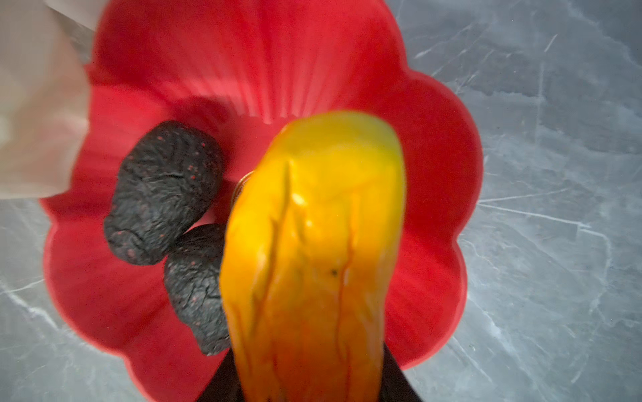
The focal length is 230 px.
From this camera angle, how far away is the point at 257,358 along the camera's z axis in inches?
2.23

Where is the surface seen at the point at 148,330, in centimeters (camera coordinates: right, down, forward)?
(-11.3, 8.8, 15.5)

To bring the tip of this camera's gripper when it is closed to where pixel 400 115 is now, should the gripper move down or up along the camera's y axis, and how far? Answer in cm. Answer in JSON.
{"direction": "up", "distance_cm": 9.3}

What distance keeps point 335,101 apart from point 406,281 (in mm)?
120

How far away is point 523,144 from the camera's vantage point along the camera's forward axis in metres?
0.163

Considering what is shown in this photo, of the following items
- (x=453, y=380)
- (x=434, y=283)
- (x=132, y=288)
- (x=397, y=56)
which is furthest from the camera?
(x=453, y=380)

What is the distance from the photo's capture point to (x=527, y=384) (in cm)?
19.0

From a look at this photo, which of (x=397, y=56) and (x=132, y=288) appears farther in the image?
(x=132, y=288)

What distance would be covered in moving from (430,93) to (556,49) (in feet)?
0.400

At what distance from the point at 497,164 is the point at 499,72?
0.060 m

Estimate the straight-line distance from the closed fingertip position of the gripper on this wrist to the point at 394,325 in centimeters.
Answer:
7.9

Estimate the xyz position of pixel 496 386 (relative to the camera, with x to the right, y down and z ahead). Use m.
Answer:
(0.156, 0.153, 0.191)

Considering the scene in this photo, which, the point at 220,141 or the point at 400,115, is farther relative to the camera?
the point at 220,141

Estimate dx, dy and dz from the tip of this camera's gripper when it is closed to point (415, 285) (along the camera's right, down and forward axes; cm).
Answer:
(6.6, 0.4, 4.9)

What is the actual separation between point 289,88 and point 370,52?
2.23 inches

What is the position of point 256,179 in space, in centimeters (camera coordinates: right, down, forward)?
(-1.6, -0.4, 6.5)

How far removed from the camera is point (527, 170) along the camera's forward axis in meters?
0.166

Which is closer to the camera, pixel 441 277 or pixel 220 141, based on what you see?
pixel 441 277

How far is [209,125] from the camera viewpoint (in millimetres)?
163

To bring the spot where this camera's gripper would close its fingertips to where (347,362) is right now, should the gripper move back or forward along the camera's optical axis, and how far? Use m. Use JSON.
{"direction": "back", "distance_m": 0.038}

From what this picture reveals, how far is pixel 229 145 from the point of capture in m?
0.167

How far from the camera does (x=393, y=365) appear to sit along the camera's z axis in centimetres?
6.6

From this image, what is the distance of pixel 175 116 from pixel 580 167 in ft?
0.952

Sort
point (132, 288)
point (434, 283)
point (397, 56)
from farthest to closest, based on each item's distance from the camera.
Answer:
point (132, 288) → point (434, 283) → point (397, 56)

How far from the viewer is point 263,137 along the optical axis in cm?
16.6

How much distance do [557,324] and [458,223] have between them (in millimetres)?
157

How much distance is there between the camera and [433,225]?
0.431 ft
